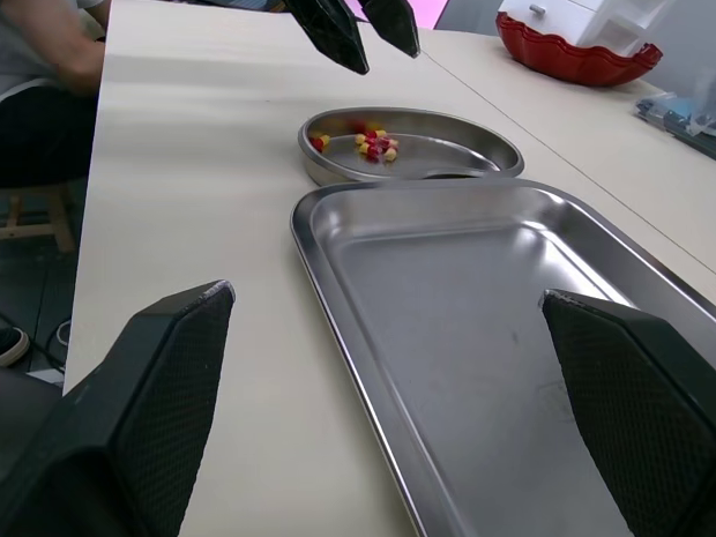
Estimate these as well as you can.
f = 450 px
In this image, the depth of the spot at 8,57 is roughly 82.1 cm.
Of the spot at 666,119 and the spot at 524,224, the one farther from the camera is the spot at 666,119.
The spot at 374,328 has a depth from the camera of 21.6 cm.
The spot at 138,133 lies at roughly 33.2 cm from the camera.
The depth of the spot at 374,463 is 16.4 cm.
